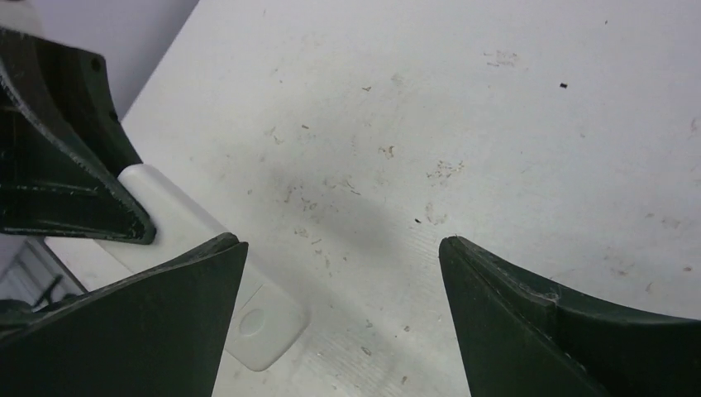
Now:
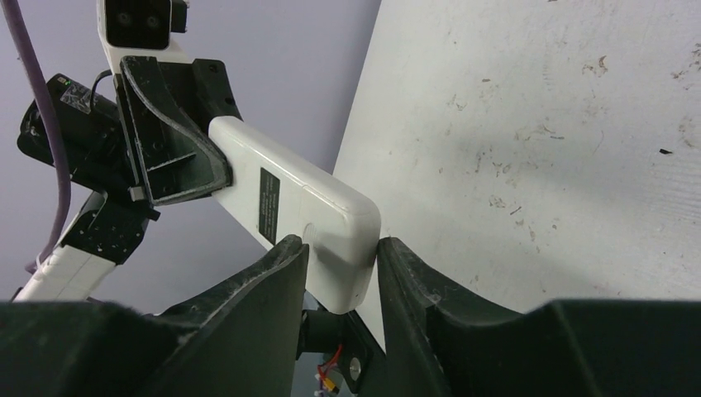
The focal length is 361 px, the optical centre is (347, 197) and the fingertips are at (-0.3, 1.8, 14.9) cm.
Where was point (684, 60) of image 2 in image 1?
[433, 168]
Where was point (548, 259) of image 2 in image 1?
[337, 283]
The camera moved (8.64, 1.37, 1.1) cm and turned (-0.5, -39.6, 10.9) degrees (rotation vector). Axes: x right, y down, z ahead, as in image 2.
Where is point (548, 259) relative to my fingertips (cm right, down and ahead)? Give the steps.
Same point in image 1: (337, 283)
Lens distortion: small
Corrected for the turn = (337, 283) rotated by (0.5, 39.6, -10.9) degrees = (651, 275)
Shift in x = 651 − 548 = 103 px
Pixels from centre = 651 − 347 = 304 px
Depth = (focal length × move right − pixels from centre × move ahead) ÷ shift = (361 × 8.64 − 304 × 1.1) ÷ 103 = (3119.04 − 334.4) ÷ 103 = 2784.64 ÷ 103 = 27.0 cm
Right of the camera ≈ 15.2 cm
Down from the camera ≈ 4.7 cm
Offset = (right, down, depth) − fingertips = (15.2, 4.7, 27.0) − (-0.3, 1.8, 14.9) = (15.5, 2.9, 12.1) cm
If I closed now, would that point be between the fingertips? no
